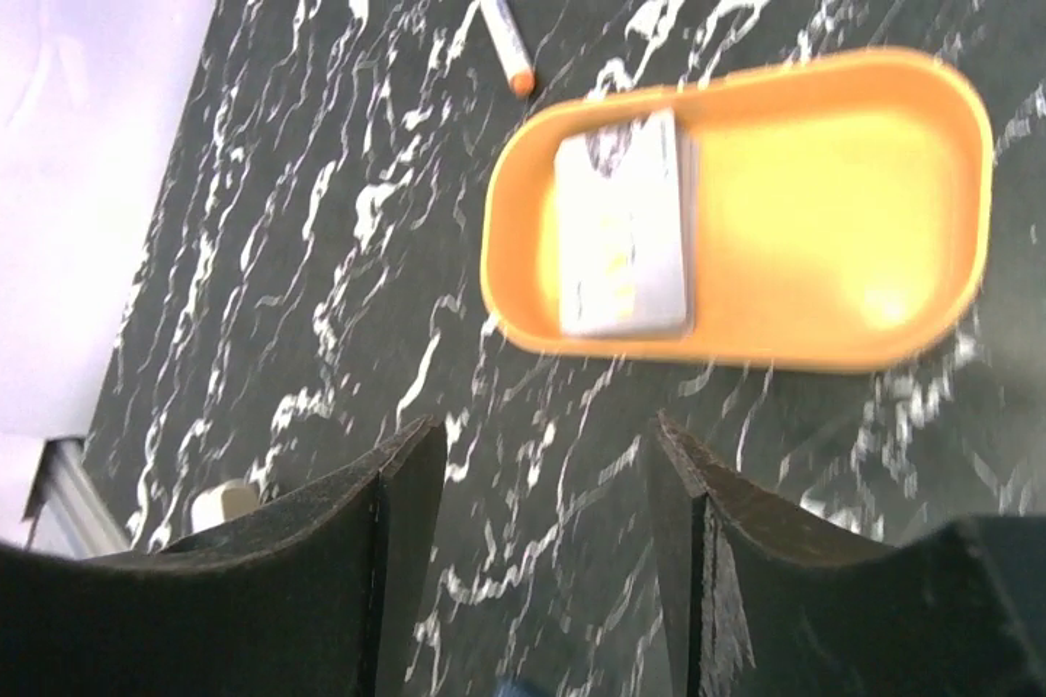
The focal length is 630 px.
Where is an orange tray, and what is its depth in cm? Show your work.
Location: (844, 141)
Edge pixels: (736, 73), (736, 362)
Apparent size = 362 − 73 = 289 px
Real size ≈ 10.6 cm
Distance from the camera = focal length × real size / apparent size = 630 × 10.6 / 289 = 23.1 cm
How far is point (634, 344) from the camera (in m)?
0.25
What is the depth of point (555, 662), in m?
0.30
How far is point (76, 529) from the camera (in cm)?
58.2
